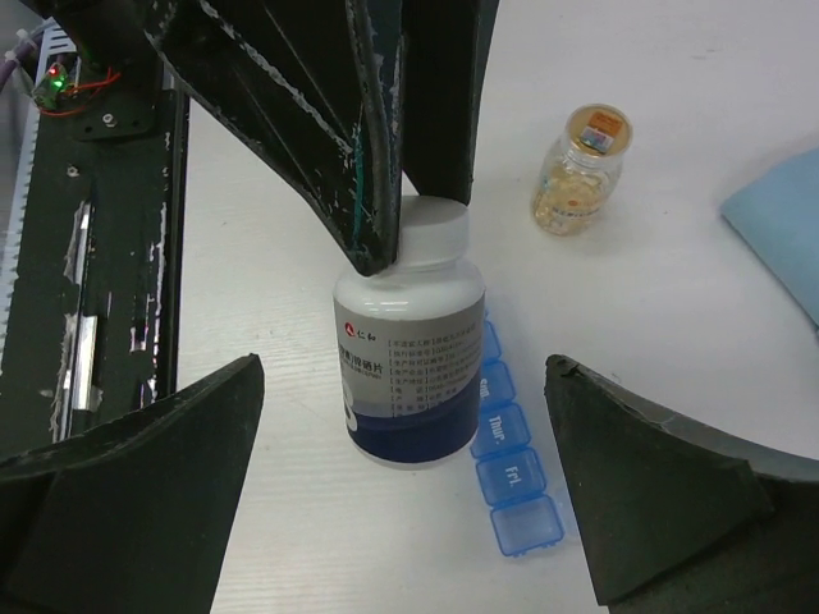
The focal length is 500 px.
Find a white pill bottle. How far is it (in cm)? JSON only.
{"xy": [411, 319], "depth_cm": 14.3}
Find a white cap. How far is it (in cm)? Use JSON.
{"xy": [433, 236], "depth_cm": 14.0}
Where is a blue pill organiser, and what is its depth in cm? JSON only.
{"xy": [513, 482], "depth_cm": 29.9}
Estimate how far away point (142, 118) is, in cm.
41.7
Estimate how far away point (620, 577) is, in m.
0.098
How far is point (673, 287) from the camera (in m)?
0.359
